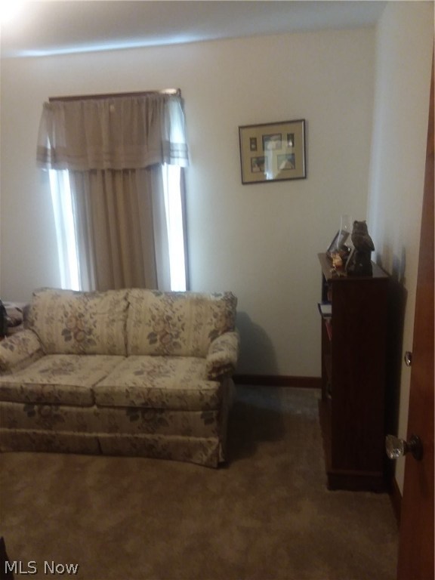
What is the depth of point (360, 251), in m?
1.993
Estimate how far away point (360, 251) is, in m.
1.993
